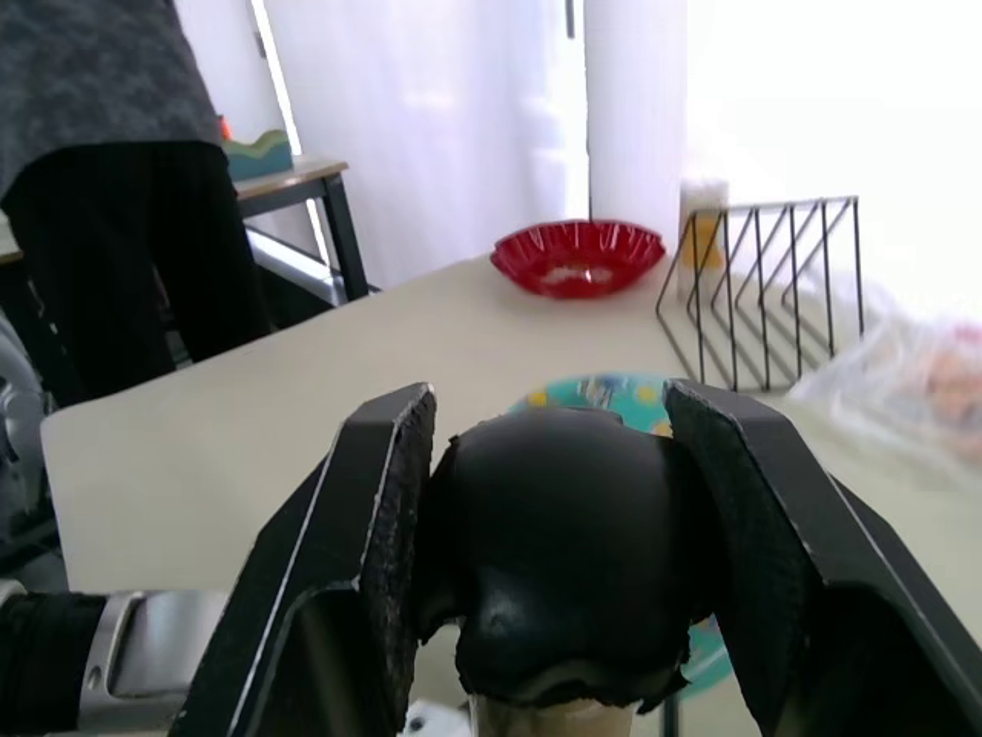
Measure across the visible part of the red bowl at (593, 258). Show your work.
Actual size ≈ 23.0 cm
Opposite edges: (491, 258), (659, 258)
Apparent size = 659 − 491 = 168 px
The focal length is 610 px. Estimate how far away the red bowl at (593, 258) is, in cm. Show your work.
Depth = focal length × actual size / apparent size = 610 × 23.0 / 168 = 83.5 cm
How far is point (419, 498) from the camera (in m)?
0.083
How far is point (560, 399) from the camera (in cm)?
33.9
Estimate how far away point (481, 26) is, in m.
1.168
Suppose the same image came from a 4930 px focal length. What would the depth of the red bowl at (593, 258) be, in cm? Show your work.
Depth = focal length × actual size / apparent size = 4930 × 23.0 / 168 = 674.9 cm
